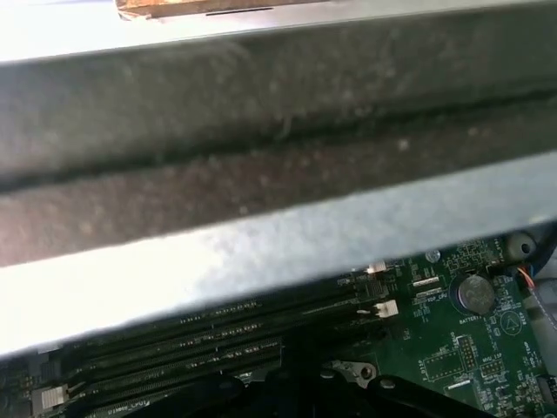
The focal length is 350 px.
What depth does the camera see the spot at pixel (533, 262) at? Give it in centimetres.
~20.4 cm
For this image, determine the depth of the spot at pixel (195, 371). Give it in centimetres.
~15.6 cm
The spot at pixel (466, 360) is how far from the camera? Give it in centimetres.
~17.4 cm
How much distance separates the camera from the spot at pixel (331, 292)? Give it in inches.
~6.7 in
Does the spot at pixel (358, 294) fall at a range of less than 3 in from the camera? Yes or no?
No
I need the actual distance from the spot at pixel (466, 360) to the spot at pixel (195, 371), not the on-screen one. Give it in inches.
~5.3 in
